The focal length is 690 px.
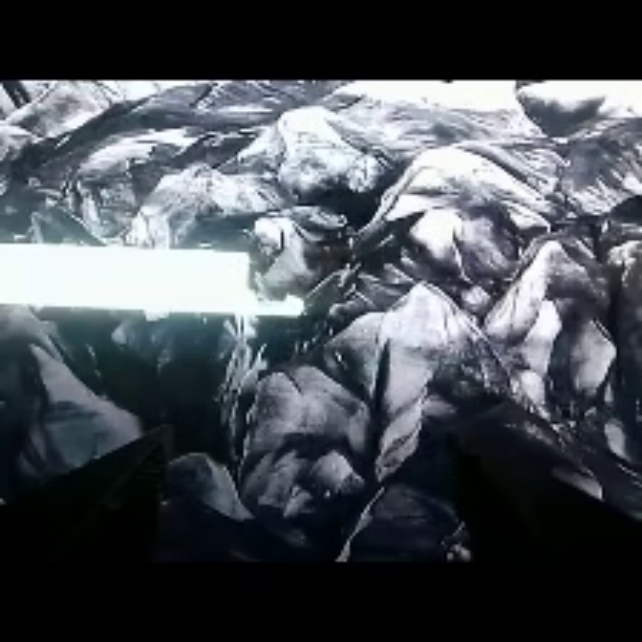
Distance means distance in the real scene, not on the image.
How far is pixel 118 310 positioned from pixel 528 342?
7.90 inches

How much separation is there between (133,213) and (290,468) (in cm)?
15.0

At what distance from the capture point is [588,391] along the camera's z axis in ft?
1.098

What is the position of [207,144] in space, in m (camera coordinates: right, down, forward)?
(-0.043, -0.087, 0.318)

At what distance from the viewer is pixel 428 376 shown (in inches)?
13.40

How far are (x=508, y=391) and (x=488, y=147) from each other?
0.384 feet

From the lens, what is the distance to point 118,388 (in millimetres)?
350

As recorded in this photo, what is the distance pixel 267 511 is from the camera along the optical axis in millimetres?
363

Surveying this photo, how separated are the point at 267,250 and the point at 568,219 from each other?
0.461 feet

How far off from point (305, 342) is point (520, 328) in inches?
4.09

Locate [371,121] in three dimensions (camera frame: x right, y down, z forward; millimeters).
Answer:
(32, -96, 313)

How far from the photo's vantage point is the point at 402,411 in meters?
0.345

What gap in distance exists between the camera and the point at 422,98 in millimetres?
309

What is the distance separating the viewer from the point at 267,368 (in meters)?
0.344

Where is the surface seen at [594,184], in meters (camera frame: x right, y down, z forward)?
(0.134, -0.067, 0.313)

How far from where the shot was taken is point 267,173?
0.320 m

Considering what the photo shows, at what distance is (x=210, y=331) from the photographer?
0.341 meters

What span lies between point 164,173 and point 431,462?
0.194m
